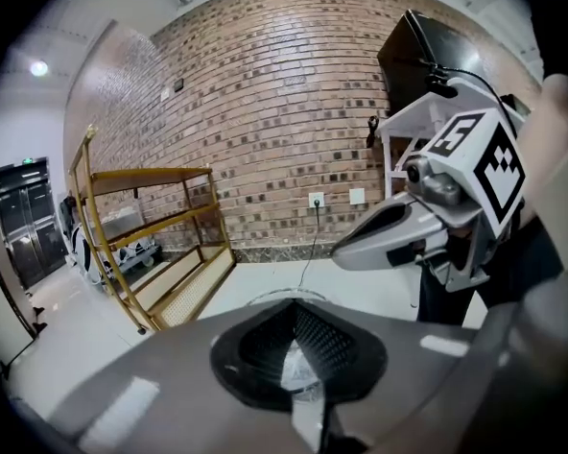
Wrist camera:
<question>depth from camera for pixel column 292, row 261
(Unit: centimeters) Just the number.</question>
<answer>94.4</answer>
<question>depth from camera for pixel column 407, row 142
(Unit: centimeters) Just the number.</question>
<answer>61.4</answer>
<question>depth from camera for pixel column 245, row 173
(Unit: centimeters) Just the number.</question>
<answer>82.7</answer>
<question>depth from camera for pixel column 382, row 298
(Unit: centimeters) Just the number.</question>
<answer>51.1</answer>
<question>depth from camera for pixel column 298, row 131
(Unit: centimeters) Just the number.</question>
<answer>71.1</answer>
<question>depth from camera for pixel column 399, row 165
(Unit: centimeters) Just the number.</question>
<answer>49.0</answer>
